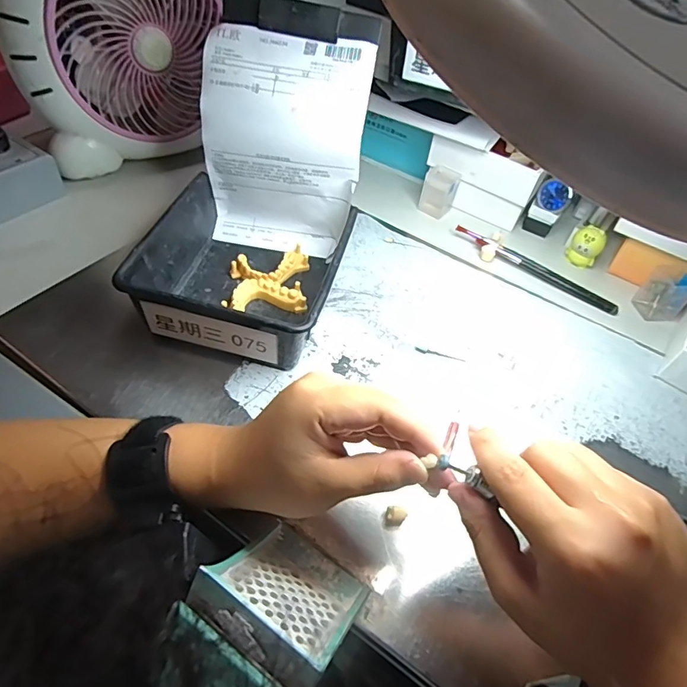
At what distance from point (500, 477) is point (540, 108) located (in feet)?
0.531

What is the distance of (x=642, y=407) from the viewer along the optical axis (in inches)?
16.48

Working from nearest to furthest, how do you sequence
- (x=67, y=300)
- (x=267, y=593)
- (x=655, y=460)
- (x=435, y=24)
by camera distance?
(x=435, y=24) < (x=267, y=593) < (x=655, y=460) < (x=67, y=300)

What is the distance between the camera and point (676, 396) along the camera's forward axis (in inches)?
17.00

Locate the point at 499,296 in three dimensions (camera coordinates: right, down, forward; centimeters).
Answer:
(16.5, -4.9, 49.9)

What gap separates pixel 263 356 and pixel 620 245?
1.387 feet

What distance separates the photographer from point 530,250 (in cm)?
55.3

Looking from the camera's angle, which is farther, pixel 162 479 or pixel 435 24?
pixel 162 479

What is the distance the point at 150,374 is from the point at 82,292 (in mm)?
123

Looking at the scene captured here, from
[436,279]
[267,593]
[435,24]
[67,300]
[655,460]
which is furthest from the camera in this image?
[436,279]

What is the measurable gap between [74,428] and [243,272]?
22.3 centimetres

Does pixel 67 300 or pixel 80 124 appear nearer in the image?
pixel 67 300

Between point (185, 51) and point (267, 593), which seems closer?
point (267, 593)

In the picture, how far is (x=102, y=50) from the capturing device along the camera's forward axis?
0.495 meters

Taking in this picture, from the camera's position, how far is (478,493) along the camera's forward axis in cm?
24.7

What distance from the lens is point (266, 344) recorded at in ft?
1.254

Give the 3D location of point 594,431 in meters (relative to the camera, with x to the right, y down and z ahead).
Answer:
(0.211, 0.074, 0.396)

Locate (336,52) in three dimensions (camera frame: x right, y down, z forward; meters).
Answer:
(-0.006, -0.252, 0.409)

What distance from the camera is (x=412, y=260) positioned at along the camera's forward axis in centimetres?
52.6

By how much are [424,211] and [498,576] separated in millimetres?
456

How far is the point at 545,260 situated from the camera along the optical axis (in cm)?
54.5

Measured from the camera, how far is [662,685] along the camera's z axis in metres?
0.200

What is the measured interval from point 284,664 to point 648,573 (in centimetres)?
16.6
